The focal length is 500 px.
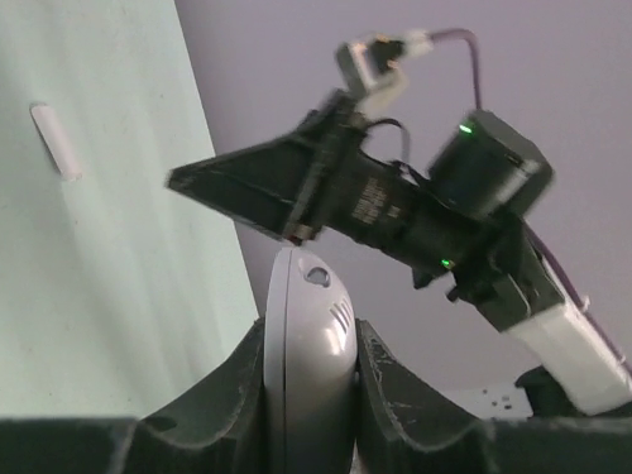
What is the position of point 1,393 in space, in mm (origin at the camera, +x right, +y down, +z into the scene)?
(-187, 94, 291)

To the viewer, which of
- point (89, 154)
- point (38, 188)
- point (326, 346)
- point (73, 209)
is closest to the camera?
point (326, 346)

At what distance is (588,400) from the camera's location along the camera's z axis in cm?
45.4

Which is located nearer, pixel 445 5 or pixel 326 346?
pixel 326 346

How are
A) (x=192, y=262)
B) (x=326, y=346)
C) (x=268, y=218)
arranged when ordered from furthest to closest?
(x=192, y=262), (x=268, y=218), (x=326, y=346)

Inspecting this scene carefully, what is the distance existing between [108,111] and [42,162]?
12.9 cm

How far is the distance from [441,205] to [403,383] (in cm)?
26.2

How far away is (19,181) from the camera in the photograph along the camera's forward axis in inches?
13.61

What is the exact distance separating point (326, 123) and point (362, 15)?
540 mm

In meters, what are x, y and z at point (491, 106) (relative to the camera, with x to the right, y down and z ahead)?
(0.269, -0.199, 0.759)

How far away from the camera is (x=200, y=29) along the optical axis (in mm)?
808

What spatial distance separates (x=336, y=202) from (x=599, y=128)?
0.601 meters

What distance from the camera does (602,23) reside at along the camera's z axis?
717 mm

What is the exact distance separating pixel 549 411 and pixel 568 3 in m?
0.580

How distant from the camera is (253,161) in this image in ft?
1.007

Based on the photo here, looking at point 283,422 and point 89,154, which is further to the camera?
point 89,154

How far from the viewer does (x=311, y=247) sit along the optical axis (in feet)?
2.774

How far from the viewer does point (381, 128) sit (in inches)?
31.15

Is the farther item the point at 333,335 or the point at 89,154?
the point at 89,154

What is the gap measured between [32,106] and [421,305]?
0.639 metres

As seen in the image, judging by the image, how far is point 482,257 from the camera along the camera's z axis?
35.7cm

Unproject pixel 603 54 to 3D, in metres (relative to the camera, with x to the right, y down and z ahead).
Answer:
(0.422, -0.267, 0.723)

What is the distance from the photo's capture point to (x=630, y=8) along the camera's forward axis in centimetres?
70.8
